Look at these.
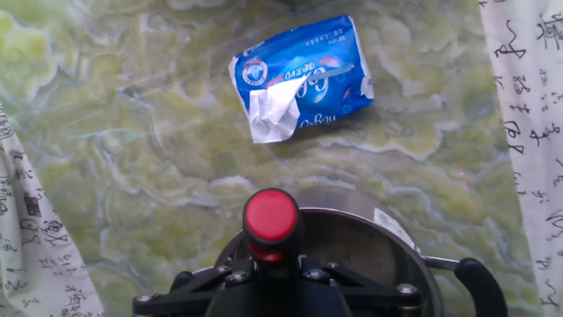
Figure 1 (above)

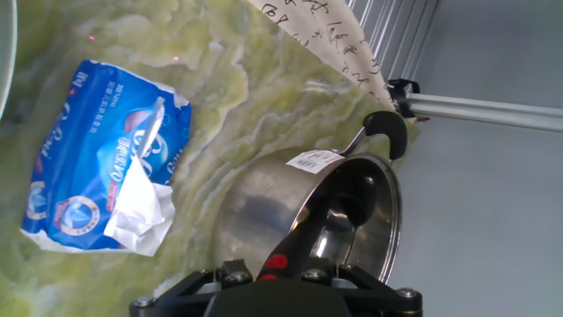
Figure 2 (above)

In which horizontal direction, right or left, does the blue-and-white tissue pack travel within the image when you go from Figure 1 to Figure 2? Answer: Left.
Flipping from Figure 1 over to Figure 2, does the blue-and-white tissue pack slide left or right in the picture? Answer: Left.
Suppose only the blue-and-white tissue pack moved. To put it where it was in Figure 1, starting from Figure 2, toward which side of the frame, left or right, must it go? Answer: Right.
